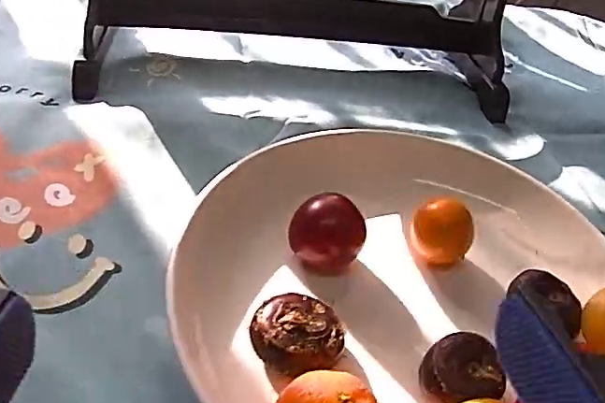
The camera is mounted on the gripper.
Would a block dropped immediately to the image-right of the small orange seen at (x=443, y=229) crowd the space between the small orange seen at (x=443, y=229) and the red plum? no
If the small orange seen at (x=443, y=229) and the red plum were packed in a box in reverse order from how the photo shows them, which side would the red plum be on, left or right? right
